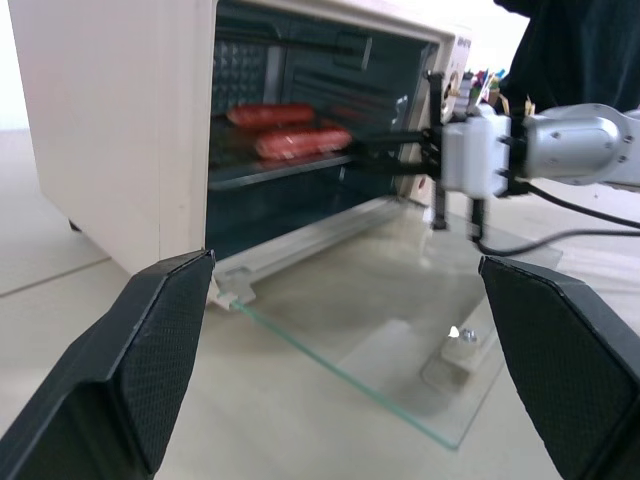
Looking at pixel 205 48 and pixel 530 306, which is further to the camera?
pixel 205 48

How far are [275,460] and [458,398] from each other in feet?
0.333

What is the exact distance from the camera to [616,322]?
0.065 m

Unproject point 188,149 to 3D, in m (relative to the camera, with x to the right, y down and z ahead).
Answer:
(-0.063, -0.044, 0.188)

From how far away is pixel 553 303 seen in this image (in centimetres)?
7.3

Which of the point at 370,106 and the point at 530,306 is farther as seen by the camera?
the point at 370,106

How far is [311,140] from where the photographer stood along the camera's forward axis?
0.307 meters

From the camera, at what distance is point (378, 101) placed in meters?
0.393

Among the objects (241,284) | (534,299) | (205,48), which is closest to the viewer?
(534,299)

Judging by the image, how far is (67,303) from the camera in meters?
0.238

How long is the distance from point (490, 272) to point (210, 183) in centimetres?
15.8

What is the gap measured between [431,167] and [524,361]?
9.70 inches

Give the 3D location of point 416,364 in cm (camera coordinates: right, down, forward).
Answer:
(5.6, 7.2, 22.9)

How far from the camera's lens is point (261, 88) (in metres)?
0.407

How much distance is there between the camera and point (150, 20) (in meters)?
0.173

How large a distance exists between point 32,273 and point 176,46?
19.0 centimetres

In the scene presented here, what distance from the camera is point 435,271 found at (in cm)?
32.7

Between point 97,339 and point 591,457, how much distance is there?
81 mm

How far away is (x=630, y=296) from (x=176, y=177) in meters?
0.356

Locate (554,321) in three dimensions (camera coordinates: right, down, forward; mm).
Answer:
(43, 15, 72)

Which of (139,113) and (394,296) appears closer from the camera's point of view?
(139,113)

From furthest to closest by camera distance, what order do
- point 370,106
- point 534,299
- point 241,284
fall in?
1. point 370,106
2. point 241,284
3. point 534,299

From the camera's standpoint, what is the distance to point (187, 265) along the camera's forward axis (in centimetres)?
8.3
